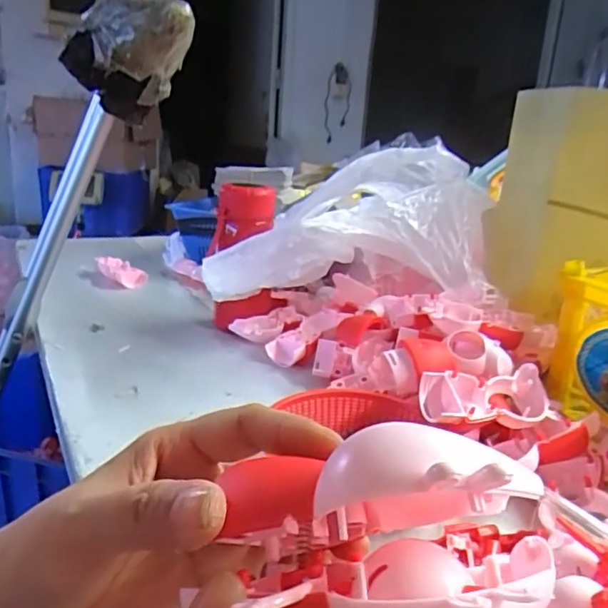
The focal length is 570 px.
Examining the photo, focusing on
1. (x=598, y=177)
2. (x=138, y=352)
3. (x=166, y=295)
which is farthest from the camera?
(x=166, y=295)

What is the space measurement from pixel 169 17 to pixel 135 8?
0.03 meters

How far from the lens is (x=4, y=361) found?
0.68 m

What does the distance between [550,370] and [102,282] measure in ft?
2.18

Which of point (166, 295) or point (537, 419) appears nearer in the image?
point (537, 419)

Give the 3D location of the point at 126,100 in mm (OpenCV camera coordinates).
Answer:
(-170, -194, 549)

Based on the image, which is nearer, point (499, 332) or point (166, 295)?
point (499, 332)

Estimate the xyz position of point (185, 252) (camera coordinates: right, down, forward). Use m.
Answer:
(-0.216, -0.093, 1.043)

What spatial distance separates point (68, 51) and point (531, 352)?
0.52 meters

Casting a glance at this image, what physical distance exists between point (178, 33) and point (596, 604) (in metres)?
0.52

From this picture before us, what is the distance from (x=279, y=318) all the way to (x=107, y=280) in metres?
0.34

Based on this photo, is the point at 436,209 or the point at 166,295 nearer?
the point at 436,209

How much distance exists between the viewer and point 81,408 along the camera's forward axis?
1.779ft

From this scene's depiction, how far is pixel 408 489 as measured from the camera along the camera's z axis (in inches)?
5.44

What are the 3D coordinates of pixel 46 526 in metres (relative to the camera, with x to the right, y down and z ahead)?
(-0.084, 0.073, 0.188)

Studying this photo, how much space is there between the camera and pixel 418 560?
0.16 metres

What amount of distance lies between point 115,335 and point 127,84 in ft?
0.95

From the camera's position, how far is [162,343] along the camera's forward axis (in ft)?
2.22

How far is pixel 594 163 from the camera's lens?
0.56m

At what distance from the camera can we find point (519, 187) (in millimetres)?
623

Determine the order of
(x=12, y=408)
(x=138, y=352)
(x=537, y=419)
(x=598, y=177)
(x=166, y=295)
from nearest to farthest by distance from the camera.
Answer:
(x=537, y=419), (x=598, y=177), (x=138, y=352), (x=166, y=295), (x=12, y=408)

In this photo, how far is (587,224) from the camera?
1.958 feet

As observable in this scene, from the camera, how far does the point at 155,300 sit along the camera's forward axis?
0.85 metres
